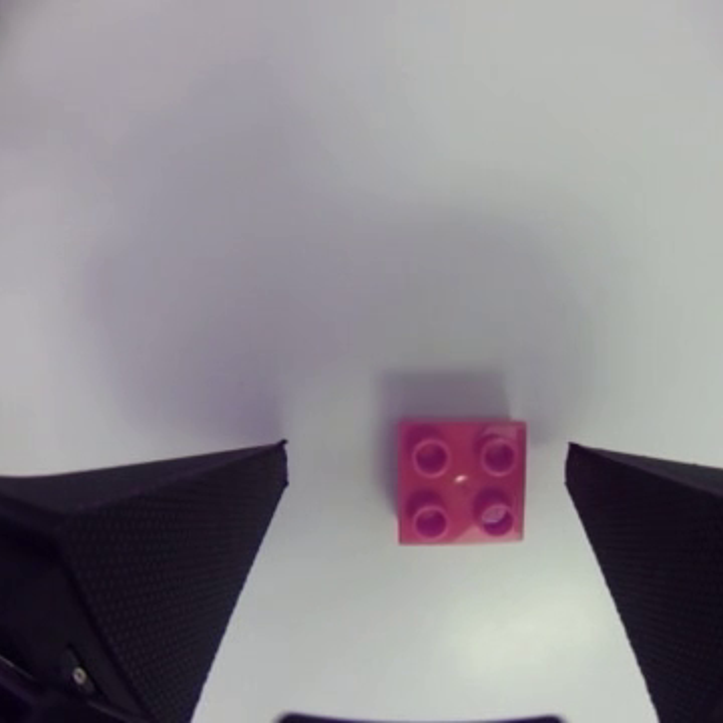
- how wide the red duplo brick near 460,483 is?
A) 0.06m B) 0.03m
- B
- From this vantage point, how far off is the red duplo brick near 460,483?
A) 0.17m B) 0.11m
- B
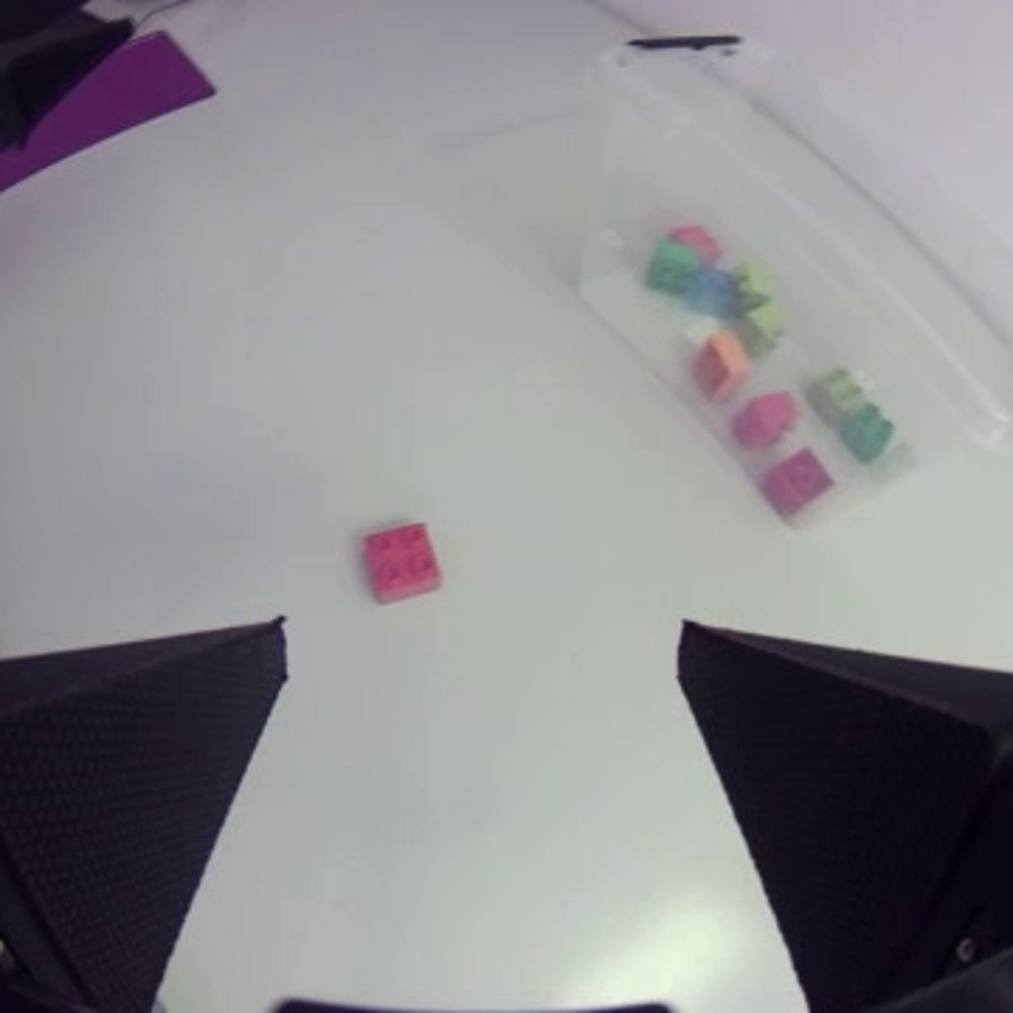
- how wide the red brick near 403,564 is in metres? A rough figure will do.
- 0.04m
- From this vantage point, how far off is the red brick near 403,564?
A) 0.31m B) 0.67m
- A
